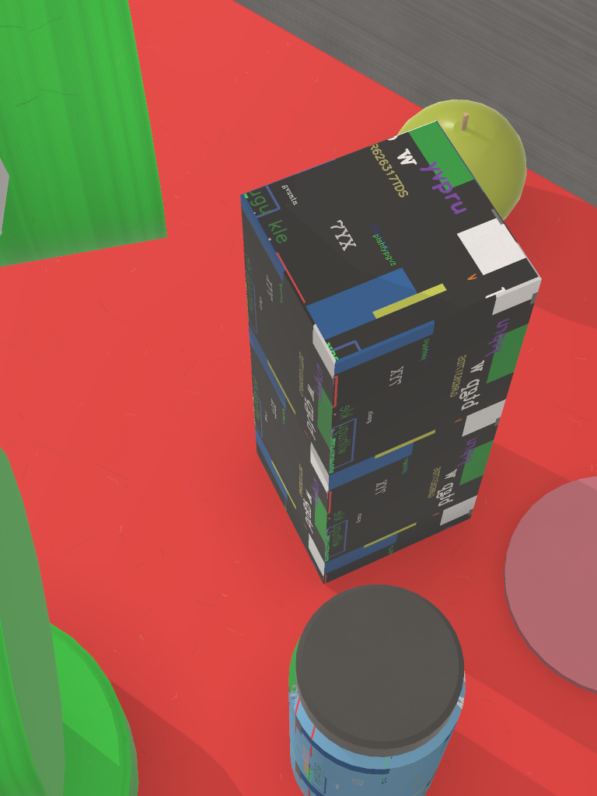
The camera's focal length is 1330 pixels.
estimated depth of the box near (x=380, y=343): 411 millimetres
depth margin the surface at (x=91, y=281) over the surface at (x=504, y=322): 220 millimetres
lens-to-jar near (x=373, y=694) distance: 428 millimetres
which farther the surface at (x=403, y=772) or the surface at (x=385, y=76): The surface at (x=385, y=76)
